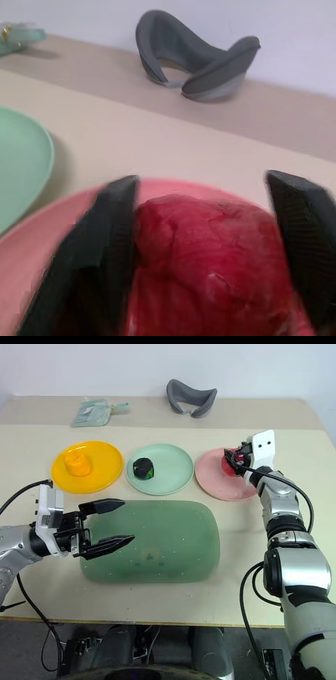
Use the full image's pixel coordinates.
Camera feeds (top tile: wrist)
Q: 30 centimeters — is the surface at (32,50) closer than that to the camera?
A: Nope
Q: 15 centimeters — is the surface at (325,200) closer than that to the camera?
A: Yep
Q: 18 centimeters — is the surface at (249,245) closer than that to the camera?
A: Yep
